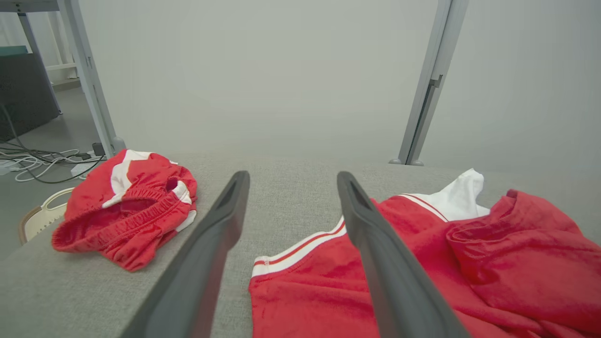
What is the Euclidean distance between the surface at <431, 254> and the surface at <239, 36> in centimeters? Answer in JSON.
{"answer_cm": 63.8}
I need to know: is the surface at <276, 272> nearer the camera than the surface at <239, 36> is? Answer in JSON.
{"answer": true}
How far from the camera would you say the surface at <103, 299> is in centimeters? Answer in JSON.
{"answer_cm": 18.9}
What is the range offset of the surface at <431, 254> behind the surface at <368, 246> in centimeters? Answer in JSON.
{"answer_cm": 14.0}
So is the surface at <340, 259> further from the camera than 40cm, would you say? Answer in JSON.
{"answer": false}
How far is the surface at <317, 82> located from the surface at <368, 246> in centimeters? Answer in JSON.
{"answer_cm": 61.9}
In this picture, how far from the camera is the surface at <317, 82> in centimeters? Answer in JSON.
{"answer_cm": 63.7}
